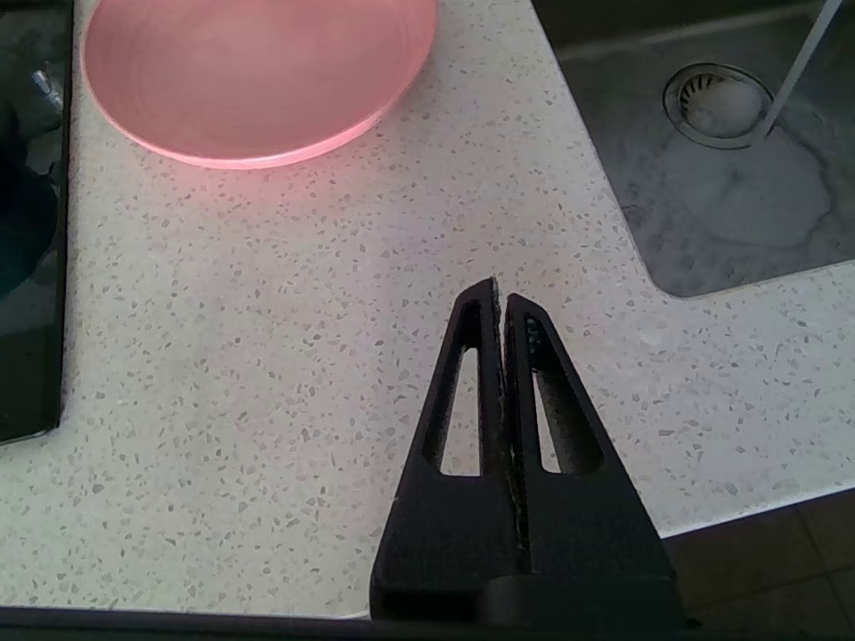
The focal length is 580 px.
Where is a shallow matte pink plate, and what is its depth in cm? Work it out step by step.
Location: (242, 83)
Edge pixels: (88, 84), (410, 84)
Size in the image = 410 - 88 = 322 px
Actual size ≈ 17.4 cm
Distance from the camera = focal length × actual size / size in the image = 580 × 17.4 / 322 = 31.3 cm
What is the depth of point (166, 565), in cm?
24.1
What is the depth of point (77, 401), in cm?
27.1
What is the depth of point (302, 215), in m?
0.303
